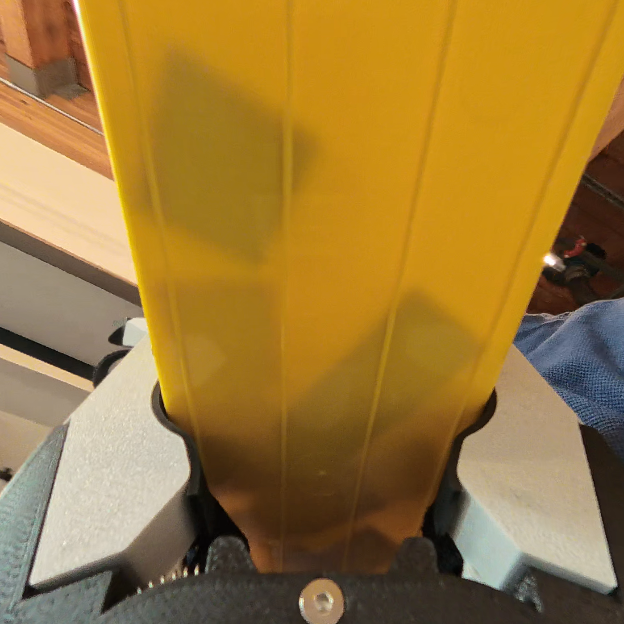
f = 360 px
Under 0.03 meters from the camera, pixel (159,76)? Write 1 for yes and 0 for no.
0
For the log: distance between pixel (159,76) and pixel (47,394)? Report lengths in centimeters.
166.1 centimeters.
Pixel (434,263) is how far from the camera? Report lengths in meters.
0.067 meters.
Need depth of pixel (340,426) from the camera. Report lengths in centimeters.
8.4 centimeters.
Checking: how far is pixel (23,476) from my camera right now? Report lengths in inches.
2.8 inches.
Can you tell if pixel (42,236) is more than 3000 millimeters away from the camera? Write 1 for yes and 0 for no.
0
